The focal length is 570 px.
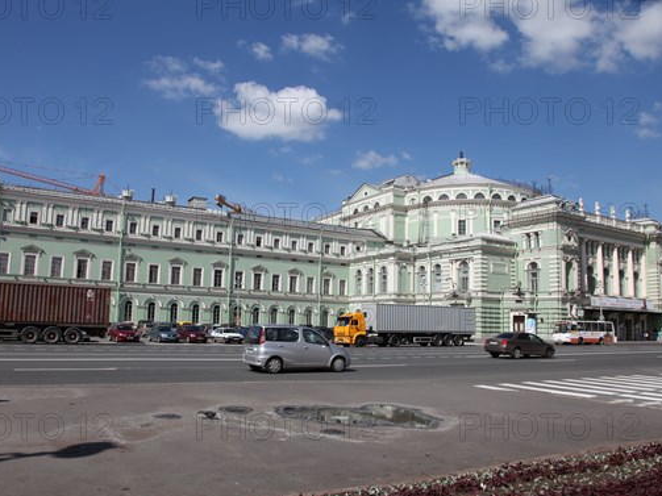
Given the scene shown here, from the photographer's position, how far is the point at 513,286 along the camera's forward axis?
6688 centimetres

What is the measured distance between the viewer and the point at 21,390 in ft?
43.0

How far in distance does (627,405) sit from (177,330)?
42649 millimetres

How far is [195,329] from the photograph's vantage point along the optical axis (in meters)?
51.6

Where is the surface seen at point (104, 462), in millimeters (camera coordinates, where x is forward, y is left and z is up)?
(7249, 2886, -2735)

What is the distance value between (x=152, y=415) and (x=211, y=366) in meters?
11.6

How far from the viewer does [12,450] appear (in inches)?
304

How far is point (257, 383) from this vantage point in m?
16.5

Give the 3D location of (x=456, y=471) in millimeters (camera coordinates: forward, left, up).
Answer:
(7459, -1630, -2917)

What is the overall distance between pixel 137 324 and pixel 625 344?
54147mm

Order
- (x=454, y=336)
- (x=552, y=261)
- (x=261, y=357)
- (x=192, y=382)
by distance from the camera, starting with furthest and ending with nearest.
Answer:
(x=552, y=261)
(x=454, y=336)
(x=261, y=357)
(x=192, y=382)

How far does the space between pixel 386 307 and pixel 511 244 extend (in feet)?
84.6

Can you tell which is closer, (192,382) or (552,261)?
(192,382)

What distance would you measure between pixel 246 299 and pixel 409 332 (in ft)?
97.7

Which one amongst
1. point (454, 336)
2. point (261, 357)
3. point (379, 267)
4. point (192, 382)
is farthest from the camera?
point (379, 267)

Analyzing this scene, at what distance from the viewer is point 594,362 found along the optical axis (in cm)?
3085

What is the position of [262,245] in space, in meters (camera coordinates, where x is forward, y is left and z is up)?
(76.91, 9.20, 0.35)

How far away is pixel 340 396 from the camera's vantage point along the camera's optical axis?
14427 mm

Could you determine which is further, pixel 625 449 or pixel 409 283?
pixel 409 283

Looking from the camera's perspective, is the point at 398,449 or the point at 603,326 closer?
the point at 398,449

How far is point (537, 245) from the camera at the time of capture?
6713 centimetres

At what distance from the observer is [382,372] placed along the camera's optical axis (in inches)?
858

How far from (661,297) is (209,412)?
80623mm
